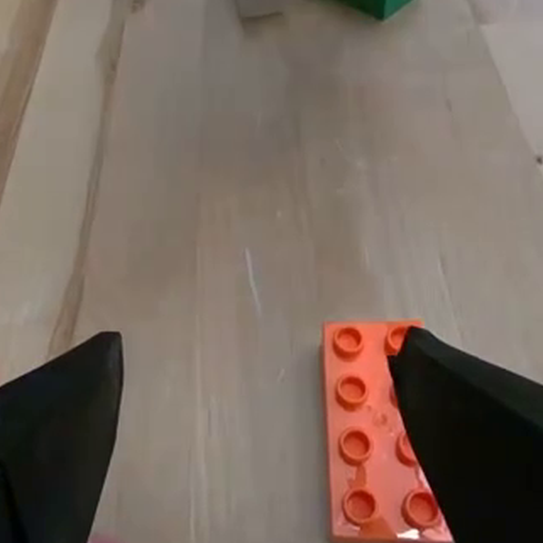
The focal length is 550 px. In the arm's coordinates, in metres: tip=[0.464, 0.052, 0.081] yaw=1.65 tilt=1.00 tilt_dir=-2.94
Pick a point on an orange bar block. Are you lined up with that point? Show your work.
Orange bar block: pixel (378, 432)
Spot straight below the gripper: (288, 463)
Error right in the picture: about 0.027 m
Error up in the picture: about 0.002 m
Picture right, in the arm's axes = (cos(yaw), sin(yaw)) = (cos(1.65), sin(1.65)) = (-0.079, 0.997)
Picture up, in the arm's axes = (-sin(yaw), cos(yaw)) = (-0.997, -0.079)
Move = error right * picture right + error up * picture up = 0.027 * (-0.079, 0.997) + 0.002 * (-0.997, -0.079) = (-0.004, 0.027) m
Goal = tip + move = (0.464, 0.052) + (-0.004, 0.027) = (0.460, 0.079) m
Distance to move = sqrt((-0.004)^2 + 0.027^2) = 0.027 m
Lined up (within 0.02 m)? 0.027 >= 0.02, so no
